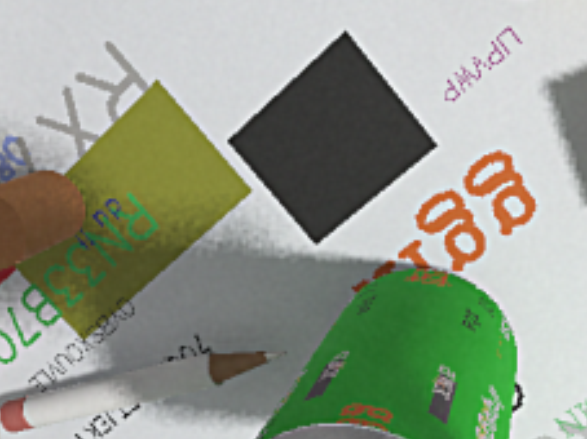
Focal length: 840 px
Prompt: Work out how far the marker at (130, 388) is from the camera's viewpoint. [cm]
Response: approximately 32.0 centimetres

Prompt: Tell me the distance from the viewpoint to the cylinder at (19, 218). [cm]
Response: approximately 28.5 centimetres

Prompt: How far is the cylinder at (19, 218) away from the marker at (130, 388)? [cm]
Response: approximately 7.7 centimetres

